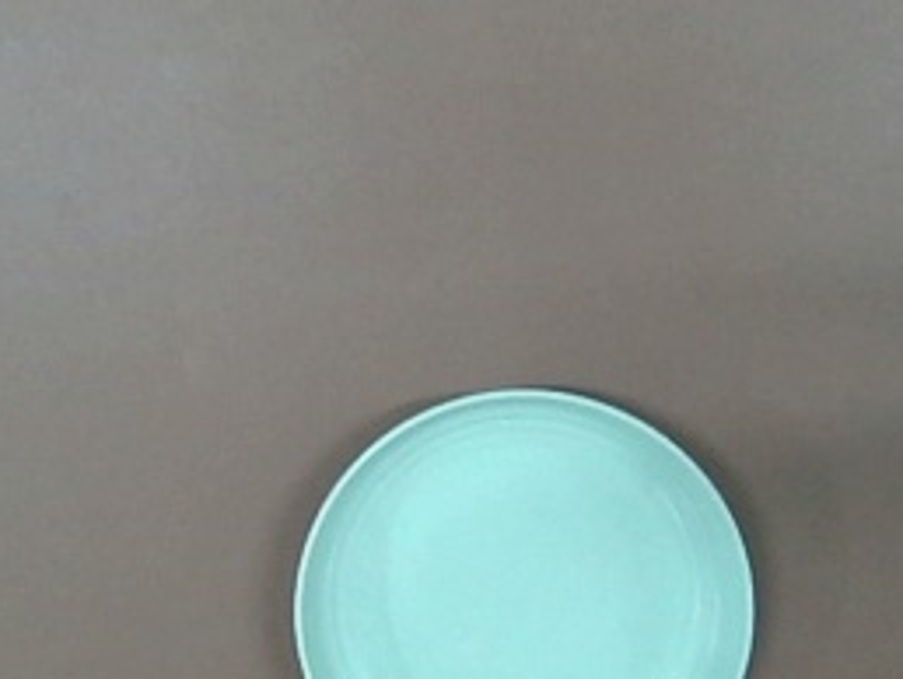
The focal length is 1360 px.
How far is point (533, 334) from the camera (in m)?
0.602
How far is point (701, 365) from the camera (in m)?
0.603
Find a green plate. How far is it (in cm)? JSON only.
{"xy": [523, 614], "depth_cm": 61.0}
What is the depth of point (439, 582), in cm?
60.9
